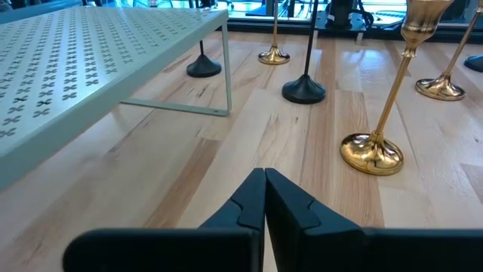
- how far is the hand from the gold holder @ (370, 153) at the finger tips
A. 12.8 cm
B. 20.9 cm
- B
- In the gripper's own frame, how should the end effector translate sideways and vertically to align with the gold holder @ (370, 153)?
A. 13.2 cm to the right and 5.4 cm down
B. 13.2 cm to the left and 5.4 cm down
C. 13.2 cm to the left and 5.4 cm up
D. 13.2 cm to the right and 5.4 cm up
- A
